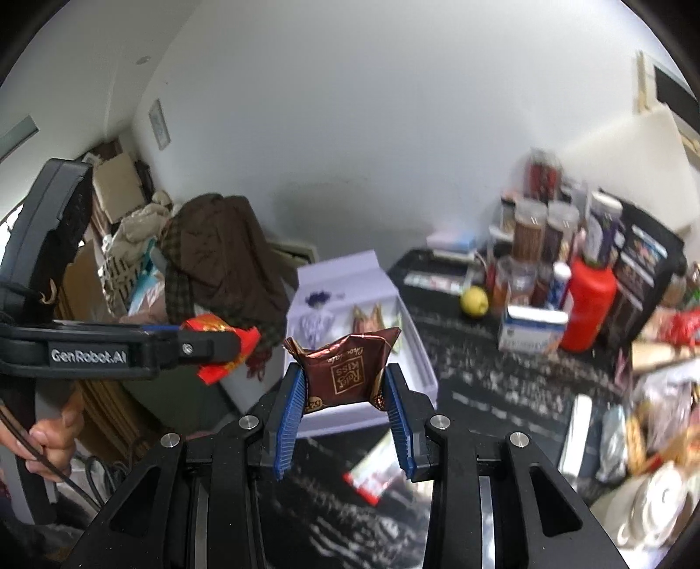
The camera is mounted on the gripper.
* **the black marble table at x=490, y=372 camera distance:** 39 centimetres
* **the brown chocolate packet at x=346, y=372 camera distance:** 11 centimetres
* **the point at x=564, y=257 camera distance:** 33 centimetres
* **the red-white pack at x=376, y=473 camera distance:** 30 centimetres
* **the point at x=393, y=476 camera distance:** 29 centimetres
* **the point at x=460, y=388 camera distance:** 38 centimetres
